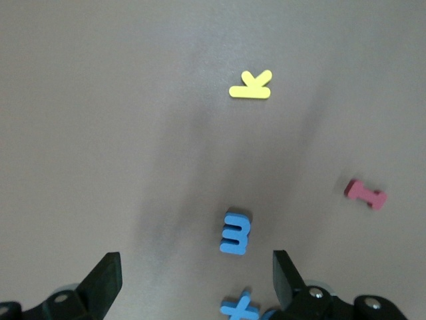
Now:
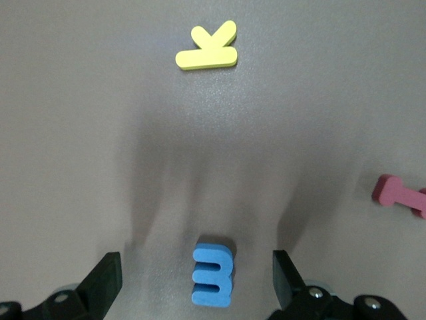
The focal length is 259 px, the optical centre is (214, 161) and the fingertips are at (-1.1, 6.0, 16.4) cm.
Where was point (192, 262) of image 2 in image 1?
[222, 224]
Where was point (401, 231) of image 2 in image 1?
[358, 216]
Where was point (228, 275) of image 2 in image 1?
[246, 234]
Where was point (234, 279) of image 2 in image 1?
[249, 237]
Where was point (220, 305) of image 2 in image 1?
[238, 253]
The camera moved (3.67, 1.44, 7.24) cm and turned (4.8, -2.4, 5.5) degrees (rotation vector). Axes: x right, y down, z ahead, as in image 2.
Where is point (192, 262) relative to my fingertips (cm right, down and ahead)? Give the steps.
Match in image 1: (222, 224)
Lens distortion: small
With the camera's turn undone = (222, 224) rotated by (-4.8, 2.4, -5.5) degrees = (240, 246)
Shift in x = 240 − 192 = 48 px
Pixels from centre = 240 − 214 = 26 px
Depth = (focal length × move right − pixels from centre × move ahead) ÷ shift = (259 × 3.67 − 26 × 7.24) ÷ 48 = (950.53 − 188.24) ÷ 48 = 762.29 ÷ 48 = 15.9 cm
Right of the camera = (x − centre x) × depth ÷ focal length = (192 − 214) × 15.9 ÷ 259 = -1.4 cm
Down from the camera = (y − centre y) × depth ÷ focal length = (262 − 161) × 15.9 ÷ 259 = 6.2 cm
Offset = (right, down, depth) − fingertips = (-1.4, 6.2, 15.9) − (-1.1, 6.0, 16.4) = (-0.3, 0.2, -0.5) cm
Would closing now pinch that exact spot? yes
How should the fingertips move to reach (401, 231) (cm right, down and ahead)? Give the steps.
Match in image 1: (358, 216)
Lens distortion: small
With the camera's turn undone = (358, 216) rotated by (-4.8, 2.4, -5.5) degrees = (382, 225)
Shift in x = 382 − 401 = -19 px
Pixels from centre = 382 − 214 = 168 px
Depth = (focal length × move right − pixels from centre × move ahead) ÷ shift = (259 × 3.67 − 168 × 7.24) ÷ (-19) = (950.53 − 1216.32) ÷ (-19) = -265.79 ÷ (-19) = 14.0 cm
Right of the camera ≈ 10.3 cm
Down from the camera ≈ 3.8 cm
Offset = (right, down, depth) − fingertips = (10.3, 3.8, 14.0) − (-1.1, 6.0, 16.4) = (11.4, -2.2, -2.4) cm
Would closing now pinch that exact spot? no
